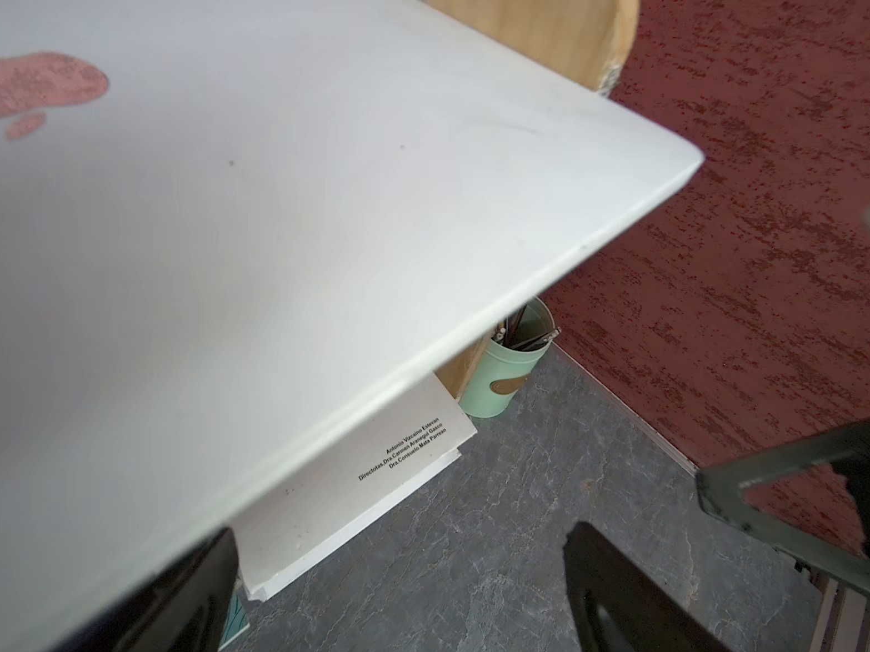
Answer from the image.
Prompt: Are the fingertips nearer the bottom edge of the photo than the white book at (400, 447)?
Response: yes

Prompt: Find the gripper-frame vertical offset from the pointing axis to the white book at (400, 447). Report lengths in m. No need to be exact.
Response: 0.08 down

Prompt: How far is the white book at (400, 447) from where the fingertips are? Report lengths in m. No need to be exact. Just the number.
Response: 0.15

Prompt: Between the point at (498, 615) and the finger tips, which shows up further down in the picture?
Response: the point at (498, 615)

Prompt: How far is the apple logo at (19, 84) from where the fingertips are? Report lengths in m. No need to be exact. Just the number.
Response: 0.17

